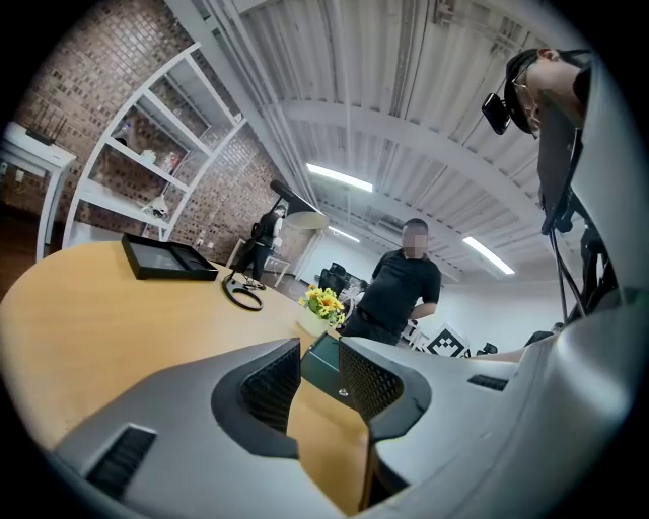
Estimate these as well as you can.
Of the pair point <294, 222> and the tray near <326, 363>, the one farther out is point <294, 222>.
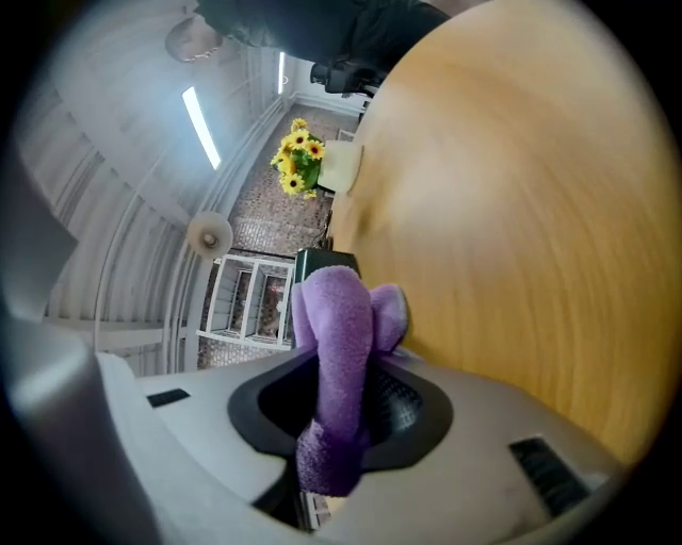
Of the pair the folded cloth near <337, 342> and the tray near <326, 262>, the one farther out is the tray.
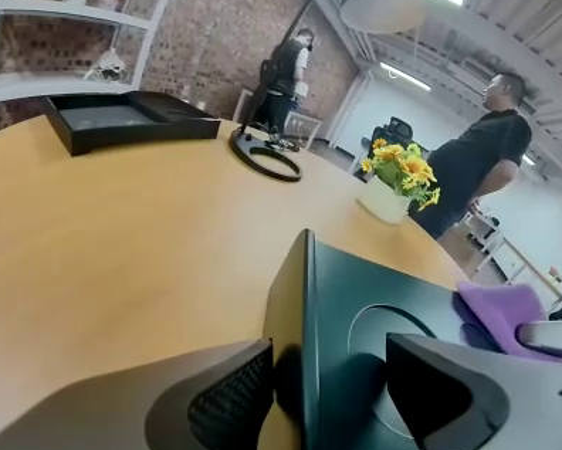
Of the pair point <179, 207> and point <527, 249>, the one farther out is point <527, 249>.
